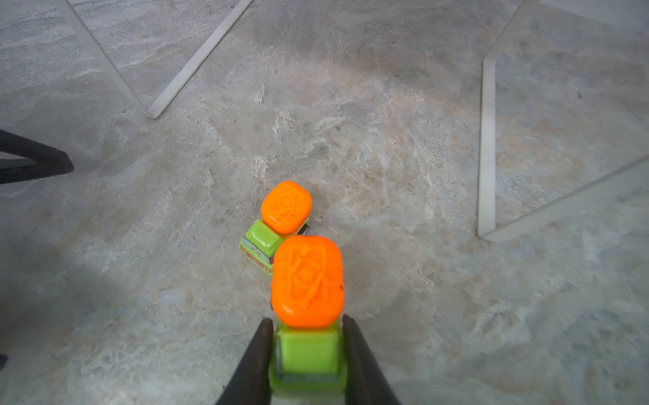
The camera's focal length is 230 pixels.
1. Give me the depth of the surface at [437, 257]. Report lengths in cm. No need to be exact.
16 cm
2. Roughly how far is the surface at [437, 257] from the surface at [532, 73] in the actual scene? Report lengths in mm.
241 mm
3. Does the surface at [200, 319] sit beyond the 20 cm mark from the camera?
No
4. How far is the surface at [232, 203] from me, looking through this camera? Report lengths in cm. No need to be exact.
17 cm
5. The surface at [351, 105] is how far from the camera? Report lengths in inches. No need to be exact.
8 in
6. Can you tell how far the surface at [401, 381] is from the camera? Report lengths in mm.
131 mm
